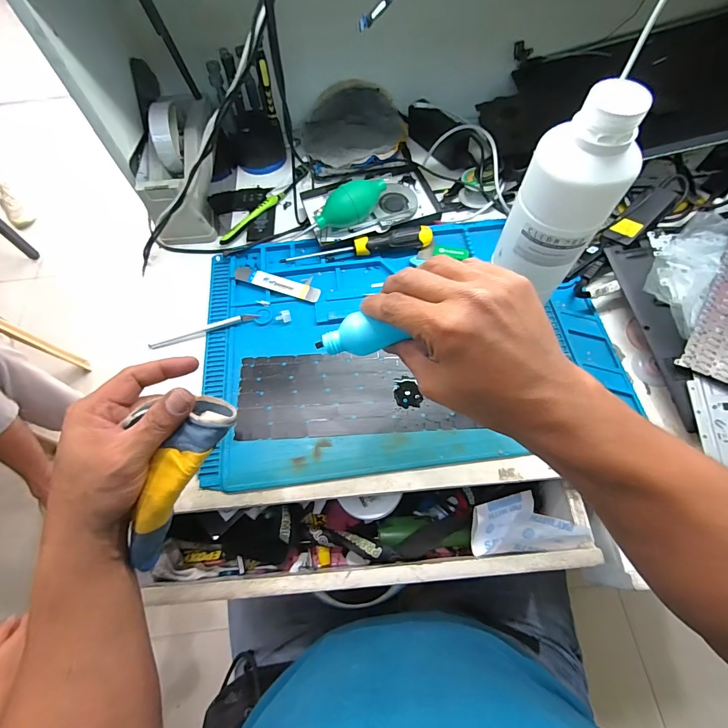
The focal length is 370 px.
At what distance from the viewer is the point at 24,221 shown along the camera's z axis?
159.4 centimetres

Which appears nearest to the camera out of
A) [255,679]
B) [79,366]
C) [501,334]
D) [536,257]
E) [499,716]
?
[501,334]

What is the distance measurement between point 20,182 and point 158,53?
156.7cm

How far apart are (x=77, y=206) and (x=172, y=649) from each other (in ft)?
6.090

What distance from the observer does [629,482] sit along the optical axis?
22.3cm

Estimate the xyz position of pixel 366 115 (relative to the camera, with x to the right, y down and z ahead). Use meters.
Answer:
(0.004, -0.402, 0.602)

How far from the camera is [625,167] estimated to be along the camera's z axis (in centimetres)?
28.2

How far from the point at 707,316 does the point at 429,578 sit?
410mm

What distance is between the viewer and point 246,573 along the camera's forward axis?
434 millimetres

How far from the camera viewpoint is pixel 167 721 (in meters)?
0.928

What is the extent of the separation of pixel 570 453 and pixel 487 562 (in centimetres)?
20.0

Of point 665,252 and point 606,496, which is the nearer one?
point 606,496

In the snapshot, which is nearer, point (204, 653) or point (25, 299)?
point (204, 653)

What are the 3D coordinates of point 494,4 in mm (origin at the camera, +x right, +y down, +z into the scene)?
(186, -512, 528)

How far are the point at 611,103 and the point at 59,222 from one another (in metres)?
2.167

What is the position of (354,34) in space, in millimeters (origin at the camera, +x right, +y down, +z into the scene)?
(-15, -490, 552)

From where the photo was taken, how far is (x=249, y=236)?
52.7cm

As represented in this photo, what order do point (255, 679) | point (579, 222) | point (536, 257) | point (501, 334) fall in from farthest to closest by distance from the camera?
point (255, 679), point (536, 257), point (579, 222), point (501, 334)

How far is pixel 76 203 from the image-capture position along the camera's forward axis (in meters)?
1.728

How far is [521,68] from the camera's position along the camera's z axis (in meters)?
0.576

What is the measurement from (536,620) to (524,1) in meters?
0.831

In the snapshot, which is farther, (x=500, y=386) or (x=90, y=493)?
(x=90, y=493)

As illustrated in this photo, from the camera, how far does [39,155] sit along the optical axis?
1.587 m
